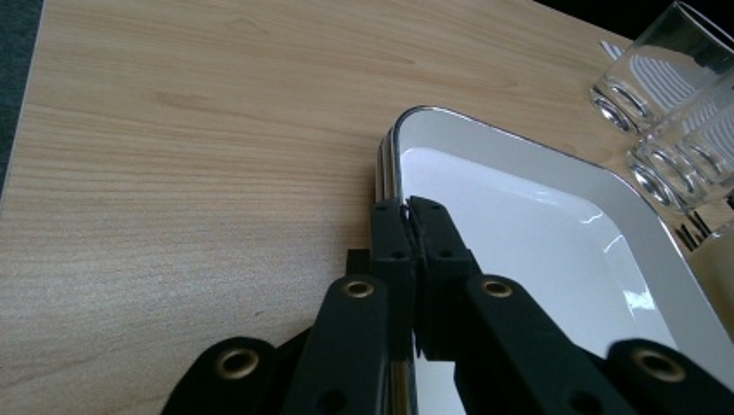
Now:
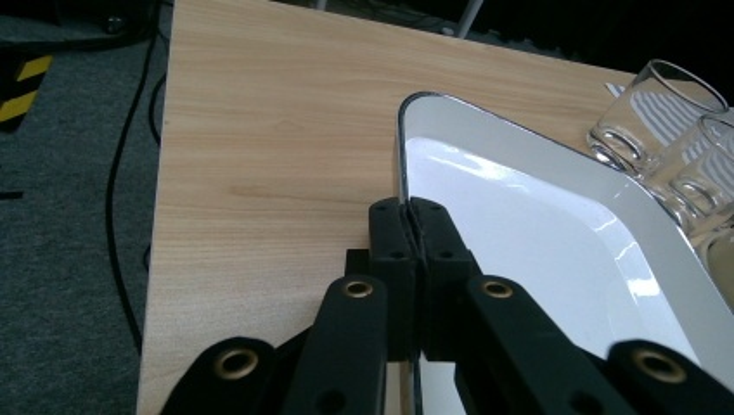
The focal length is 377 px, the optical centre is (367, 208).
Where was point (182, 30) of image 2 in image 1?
out of view
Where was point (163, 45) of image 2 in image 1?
out of view
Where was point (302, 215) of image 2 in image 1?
[264, 141]
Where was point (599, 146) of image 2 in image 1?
[603, 101]
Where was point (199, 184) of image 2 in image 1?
[106, 83]
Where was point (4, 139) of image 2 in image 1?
out of view
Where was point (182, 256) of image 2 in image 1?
[66, 186]
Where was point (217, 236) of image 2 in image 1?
[130, 159]
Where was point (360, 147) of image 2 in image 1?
[344, 66]
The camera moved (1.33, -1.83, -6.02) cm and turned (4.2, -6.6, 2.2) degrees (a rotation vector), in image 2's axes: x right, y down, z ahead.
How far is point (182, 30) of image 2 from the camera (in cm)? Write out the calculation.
Match in image 1: out of view, so can't triangulate
Depth by eye: about 28.9 cm
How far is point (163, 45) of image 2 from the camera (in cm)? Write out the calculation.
Match in image 1: out of view, so can't triangulate
Depth by eye: about 124.9 cm
